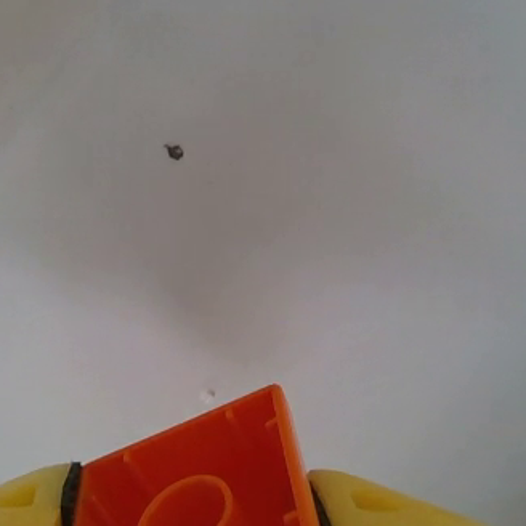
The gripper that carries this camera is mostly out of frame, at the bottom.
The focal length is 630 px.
### The white tub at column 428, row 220: offset from the fingertips, in the hand frame?
right 0.047 meters, up 0.026 meters and forward 0.050 meters

